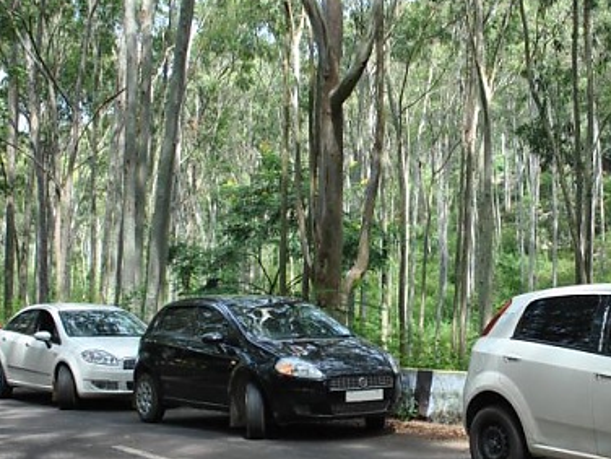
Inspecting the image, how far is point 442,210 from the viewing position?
4193 centimetres

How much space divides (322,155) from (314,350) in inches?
220

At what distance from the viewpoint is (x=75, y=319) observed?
15238 mm

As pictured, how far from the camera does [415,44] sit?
2967cm

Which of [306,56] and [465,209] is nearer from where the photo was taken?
[465,209]

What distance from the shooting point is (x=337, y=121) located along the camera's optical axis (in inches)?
616

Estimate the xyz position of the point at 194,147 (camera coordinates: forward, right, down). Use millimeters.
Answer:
(44642, -5093, -3810)

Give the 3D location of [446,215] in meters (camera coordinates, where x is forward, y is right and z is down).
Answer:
(42.43, 6.47, -0.64)

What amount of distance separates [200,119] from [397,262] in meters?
11.4

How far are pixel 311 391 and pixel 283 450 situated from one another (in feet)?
2.37

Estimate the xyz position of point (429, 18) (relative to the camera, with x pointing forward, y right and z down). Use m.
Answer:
(29.08, 3.90, -6.59)

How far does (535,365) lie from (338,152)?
8745mm

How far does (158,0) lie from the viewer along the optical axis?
31.6m

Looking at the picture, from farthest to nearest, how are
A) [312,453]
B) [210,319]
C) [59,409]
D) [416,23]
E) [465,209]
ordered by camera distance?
[416,23]
[465,209]
[59,409]
[210,319]
[312,453]

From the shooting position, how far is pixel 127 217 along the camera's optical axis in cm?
2143

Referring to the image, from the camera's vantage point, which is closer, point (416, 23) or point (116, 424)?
point (116, 424)

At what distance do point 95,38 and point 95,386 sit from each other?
68.2ft

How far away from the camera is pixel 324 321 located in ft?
38.4

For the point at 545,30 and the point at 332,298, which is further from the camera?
the point at 545,30

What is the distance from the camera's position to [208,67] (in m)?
39.1

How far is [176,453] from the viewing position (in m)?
9.65

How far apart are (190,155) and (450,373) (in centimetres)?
3474

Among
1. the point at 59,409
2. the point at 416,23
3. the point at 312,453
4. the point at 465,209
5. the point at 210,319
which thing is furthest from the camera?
the point at 416,23
